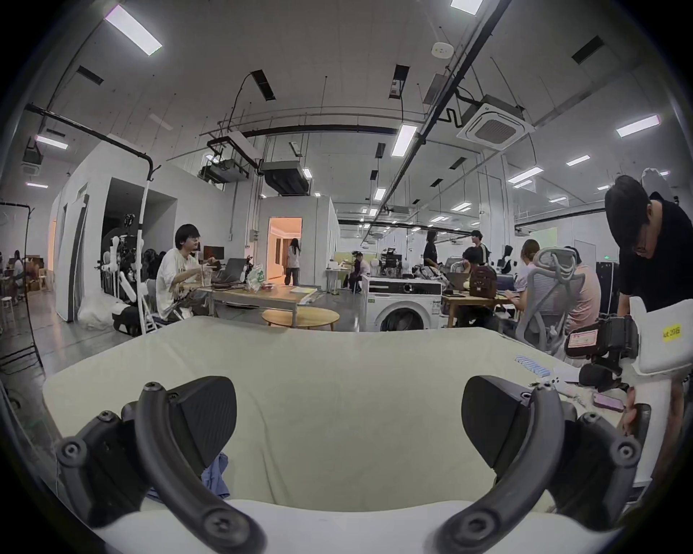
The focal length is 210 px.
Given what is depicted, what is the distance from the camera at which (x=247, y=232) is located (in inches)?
219.25

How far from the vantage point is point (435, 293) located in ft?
4.87

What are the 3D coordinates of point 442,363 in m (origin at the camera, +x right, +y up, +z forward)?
(0.393, -0.353, 0.741)

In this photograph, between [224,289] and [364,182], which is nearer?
[224,289]

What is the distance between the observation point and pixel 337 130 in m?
3.44

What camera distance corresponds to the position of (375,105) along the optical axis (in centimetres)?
408.7

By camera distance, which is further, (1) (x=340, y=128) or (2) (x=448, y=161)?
(2) (x=448, y=161)

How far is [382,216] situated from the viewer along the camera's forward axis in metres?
7.93

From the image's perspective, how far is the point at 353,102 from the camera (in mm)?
3997

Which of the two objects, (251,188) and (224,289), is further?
(251,188)

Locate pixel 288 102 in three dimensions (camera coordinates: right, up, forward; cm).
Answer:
(-151.4, 455.5, 394.2)

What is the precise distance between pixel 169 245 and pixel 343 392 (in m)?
5.02

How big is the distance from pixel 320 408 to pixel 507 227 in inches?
287.33

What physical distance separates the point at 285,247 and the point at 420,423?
6.63m

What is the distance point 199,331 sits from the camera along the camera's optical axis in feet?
2.84

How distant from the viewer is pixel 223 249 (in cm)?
501.5

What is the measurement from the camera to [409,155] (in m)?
4.26

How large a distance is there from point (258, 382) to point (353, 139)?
7255mm

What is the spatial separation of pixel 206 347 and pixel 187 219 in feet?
15.79

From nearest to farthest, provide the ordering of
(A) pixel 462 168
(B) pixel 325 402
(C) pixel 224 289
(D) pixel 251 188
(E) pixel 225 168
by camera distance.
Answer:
(B) pixel 325 402 < (C) pixel 224 289 < (E) pixel 225 168 < (D) pixel 251 188 < (A) pixel 462 168

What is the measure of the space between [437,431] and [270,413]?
1.336 ft

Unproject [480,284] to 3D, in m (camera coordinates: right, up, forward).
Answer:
(1.095, -0.058, 1.457)

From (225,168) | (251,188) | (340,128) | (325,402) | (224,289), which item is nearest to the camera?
(325,402)
